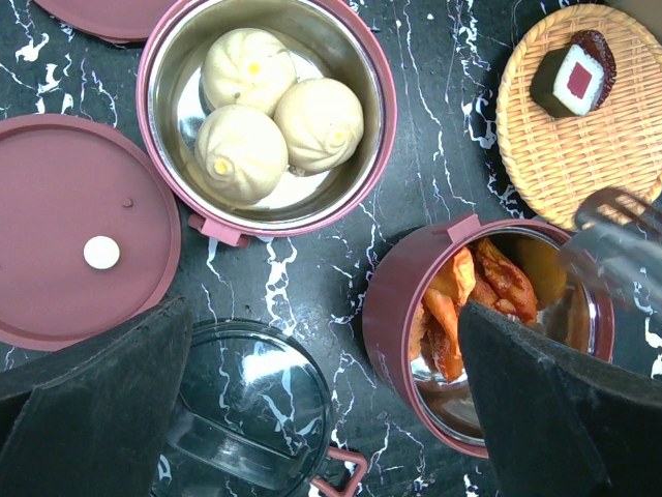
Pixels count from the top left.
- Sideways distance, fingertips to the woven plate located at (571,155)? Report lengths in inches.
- Right: 7.9 inches.
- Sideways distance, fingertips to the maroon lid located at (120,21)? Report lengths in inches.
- Left: 5.1 inches.
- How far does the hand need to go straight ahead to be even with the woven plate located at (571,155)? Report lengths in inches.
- 8.4 inches.
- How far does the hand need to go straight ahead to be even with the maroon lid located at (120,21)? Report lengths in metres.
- 0.207 metres.
